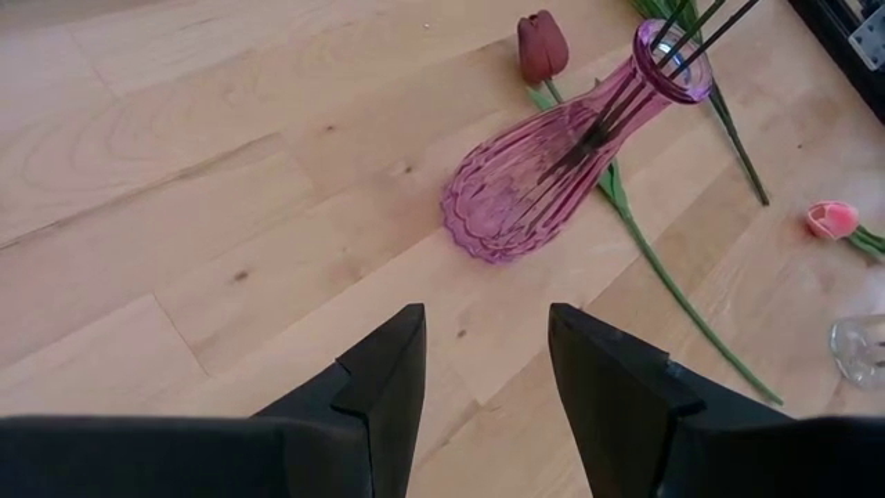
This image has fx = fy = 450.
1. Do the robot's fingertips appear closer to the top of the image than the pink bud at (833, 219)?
No.
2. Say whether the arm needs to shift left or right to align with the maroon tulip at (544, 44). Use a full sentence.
The maroon tulip at (544, 44) lies to the gripper's right.
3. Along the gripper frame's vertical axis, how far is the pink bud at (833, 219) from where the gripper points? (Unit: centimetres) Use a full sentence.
The TCP, moving up or down in the gripper's own frame to center on the pink bud at (833, 219), needs to go 5.2 cm down.
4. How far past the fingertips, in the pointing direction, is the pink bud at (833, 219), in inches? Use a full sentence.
The approach-axis offset between the TCP and the pink bud at (833, 219) is 11.4 in.
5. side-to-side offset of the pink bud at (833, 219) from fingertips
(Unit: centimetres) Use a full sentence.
Compared with the fingertips, the pink bud at (833, 219) sits off to the side by 33.7 cm to the right.
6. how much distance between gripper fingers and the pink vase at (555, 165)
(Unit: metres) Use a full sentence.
The pink vase at (555, 165) lies roughly 0.124 m from the fingertips.
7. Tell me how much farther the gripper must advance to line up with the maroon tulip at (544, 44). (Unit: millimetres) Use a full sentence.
Along the gripper's pointing direction, the maroon tulip at (544, 44) lies ahead of the fingertips by 257 mm.
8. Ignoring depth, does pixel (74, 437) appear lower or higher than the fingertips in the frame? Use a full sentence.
Pixel (74, 437) is lower in the frame.
